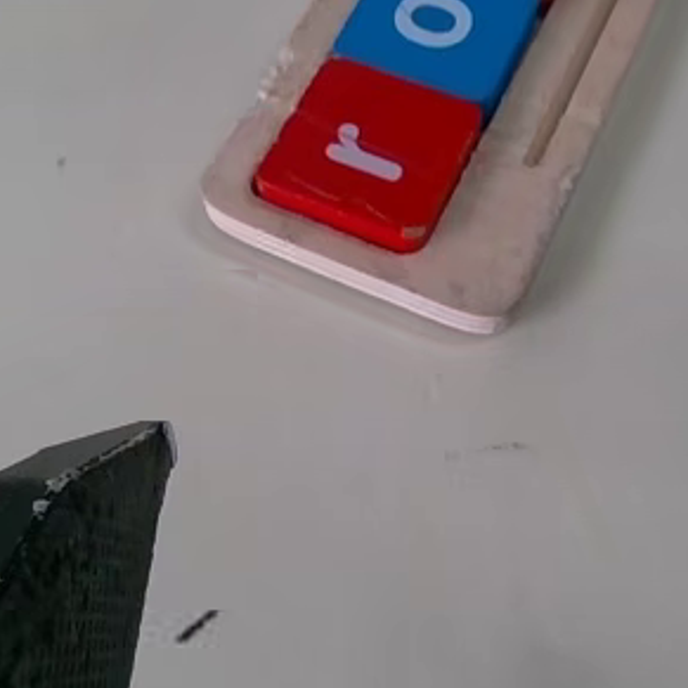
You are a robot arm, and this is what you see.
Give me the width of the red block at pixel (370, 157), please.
3.1 cm
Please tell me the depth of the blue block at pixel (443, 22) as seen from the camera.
17.4 cm
